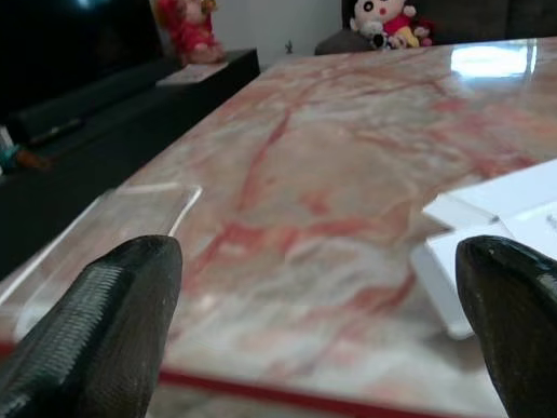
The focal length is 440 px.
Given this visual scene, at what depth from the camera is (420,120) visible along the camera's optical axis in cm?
54.7

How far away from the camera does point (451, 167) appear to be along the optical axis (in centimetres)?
42.5

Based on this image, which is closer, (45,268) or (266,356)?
(266,356)

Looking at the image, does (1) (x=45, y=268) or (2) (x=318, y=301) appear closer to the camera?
(2) (x=318, y=301)

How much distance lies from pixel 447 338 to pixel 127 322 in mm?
220

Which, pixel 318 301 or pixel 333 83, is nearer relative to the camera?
pixel 318 301

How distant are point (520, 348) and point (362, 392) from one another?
0.545ft

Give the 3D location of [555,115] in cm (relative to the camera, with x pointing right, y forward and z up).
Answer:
(32.1, 50.0, 10.9)

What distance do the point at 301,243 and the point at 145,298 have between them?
275 mm

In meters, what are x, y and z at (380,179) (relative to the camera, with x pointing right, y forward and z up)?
(0.099, 0.424, 0.029)

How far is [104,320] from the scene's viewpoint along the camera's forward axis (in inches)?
2.55

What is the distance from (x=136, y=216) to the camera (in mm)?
421

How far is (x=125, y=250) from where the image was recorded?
0.279ft

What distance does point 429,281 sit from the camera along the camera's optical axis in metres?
0.255

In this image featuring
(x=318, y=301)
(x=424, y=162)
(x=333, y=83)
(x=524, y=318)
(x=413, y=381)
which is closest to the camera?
(x=524, y=318)

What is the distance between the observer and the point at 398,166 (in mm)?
442

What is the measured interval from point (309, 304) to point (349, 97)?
18.09 inches

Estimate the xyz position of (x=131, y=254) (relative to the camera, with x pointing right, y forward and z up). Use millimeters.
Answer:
(-27, 82, -8)

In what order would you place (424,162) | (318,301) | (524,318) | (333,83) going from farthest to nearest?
(333,83), (424,162), (318,301), (524,318)

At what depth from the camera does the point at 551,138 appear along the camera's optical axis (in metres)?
0.448

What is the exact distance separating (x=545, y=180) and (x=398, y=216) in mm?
111

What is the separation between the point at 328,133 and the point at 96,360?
1.685 ft

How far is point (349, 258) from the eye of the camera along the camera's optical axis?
1.064 ft
